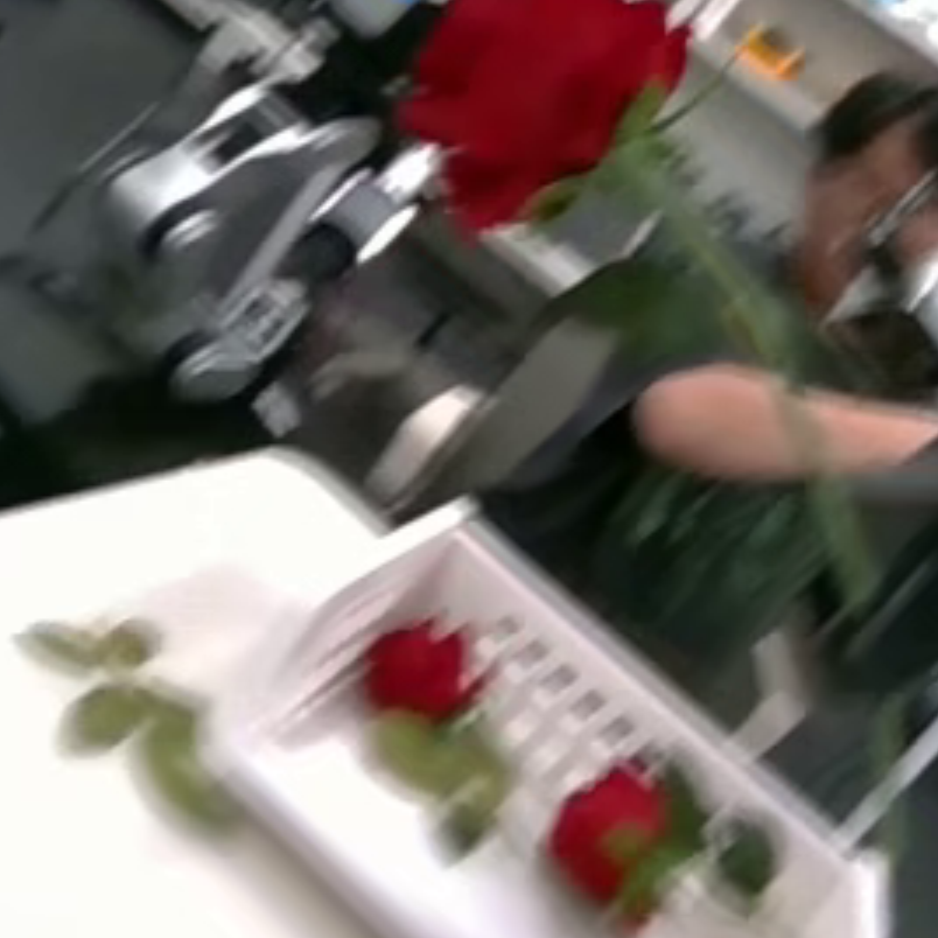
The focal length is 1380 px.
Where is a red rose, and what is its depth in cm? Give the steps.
Location: (414, 666)
Edges: (365, 659), (485, 683)
Size in the image = √((485 − 365)² + (683 − 659)²) = 122 px
Physical size ≈ 7.7 cm
Depth = focal length × physical size / size in the image = 1380 × 7.7 / 122 = 87.1 cm
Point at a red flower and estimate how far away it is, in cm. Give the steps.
Location: (607, 831)
Edges: (567, 878), (649, 773)
Size in the image = √((649 − 567)² + (878 − 773)²) = 133 px
Physical size ≈ 8.1 cm
Depth = focal length × physical size / size in the image = 1380 × 8.1 / 133 = 84.0 cm
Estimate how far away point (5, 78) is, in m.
4.186
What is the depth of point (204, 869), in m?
0.666
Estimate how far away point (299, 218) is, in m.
2.294
